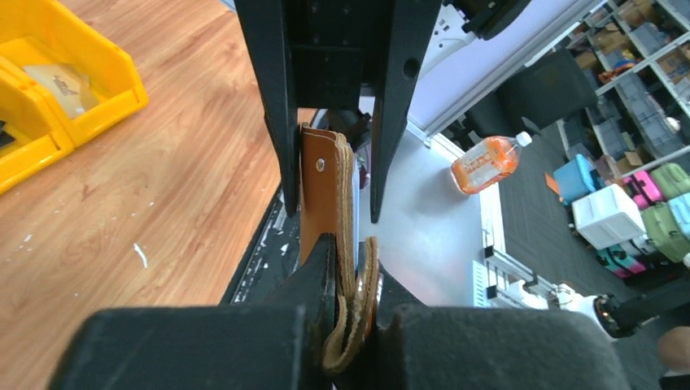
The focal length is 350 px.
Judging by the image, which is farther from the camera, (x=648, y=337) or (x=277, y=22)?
(x=648, y=337)

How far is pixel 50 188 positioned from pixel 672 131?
16.414ft

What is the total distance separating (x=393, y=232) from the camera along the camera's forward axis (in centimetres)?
70.2

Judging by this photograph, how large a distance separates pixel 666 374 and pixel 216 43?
165.17 inches

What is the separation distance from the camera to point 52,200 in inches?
15.57

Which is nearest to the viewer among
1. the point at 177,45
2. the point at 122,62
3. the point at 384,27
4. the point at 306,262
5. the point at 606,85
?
the point at 306,262

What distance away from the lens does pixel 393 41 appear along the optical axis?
155mm

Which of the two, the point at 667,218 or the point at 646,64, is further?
the point at 646,64

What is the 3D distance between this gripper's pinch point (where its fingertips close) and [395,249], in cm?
54.6

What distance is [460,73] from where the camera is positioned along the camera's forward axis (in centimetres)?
82.4

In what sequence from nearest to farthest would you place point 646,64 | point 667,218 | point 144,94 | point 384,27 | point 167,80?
point 384,27 → point 144,94 → point 167,80 → point 667,218 → point 646,64

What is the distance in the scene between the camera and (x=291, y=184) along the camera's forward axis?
0.583 ft

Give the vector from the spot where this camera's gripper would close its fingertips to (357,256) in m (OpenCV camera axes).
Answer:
(0.003, 0.002, -0.023)

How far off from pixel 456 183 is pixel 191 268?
686 millimetres

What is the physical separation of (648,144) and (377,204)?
192.49 inches

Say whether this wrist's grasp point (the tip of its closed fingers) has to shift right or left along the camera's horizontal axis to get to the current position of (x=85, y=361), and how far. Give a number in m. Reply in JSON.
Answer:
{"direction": "left", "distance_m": 0.023}

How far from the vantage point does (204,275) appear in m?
0.453

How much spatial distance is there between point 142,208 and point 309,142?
0.377 meters

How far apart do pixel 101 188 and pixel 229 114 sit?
0.238 meters

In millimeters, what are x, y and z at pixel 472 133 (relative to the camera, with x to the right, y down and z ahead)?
(896, -481, 2596)

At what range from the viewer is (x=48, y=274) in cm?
36.3

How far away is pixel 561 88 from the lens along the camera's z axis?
233.7cm

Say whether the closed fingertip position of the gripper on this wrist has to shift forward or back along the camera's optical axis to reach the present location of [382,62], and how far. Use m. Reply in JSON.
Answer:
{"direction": "forward", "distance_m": 0.028}

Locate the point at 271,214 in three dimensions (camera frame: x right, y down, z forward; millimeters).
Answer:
(-127, 26, 558)

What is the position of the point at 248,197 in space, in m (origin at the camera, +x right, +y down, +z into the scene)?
(-0.160, -0.001, 0.546)

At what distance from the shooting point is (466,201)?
92.3 cm

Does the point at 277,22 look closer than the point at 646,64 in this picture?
Yes
